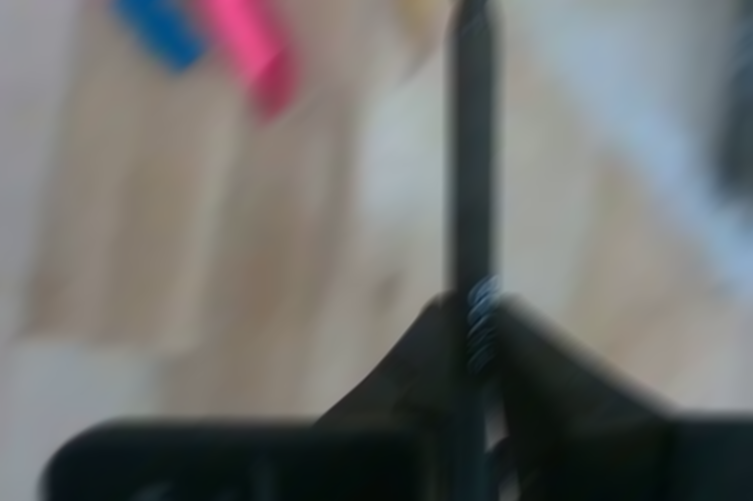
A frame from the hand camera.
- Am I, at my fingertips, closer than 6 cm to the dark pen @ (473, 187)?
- yes
